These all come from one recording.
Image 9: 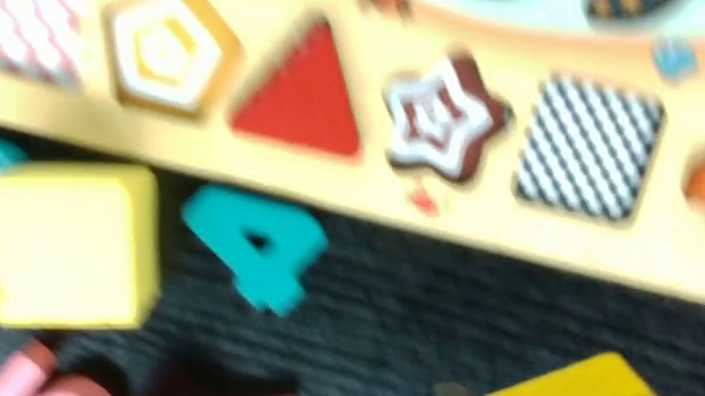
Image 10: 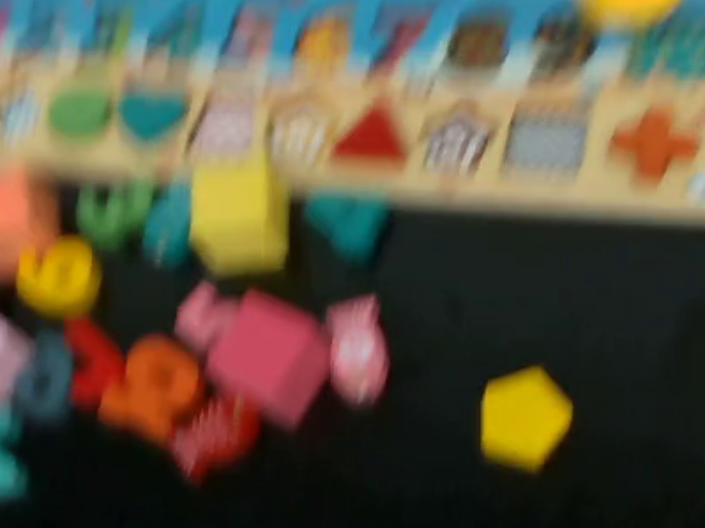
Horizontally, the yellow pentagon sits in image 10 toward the right.
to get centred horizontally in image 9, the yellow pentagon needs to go right.
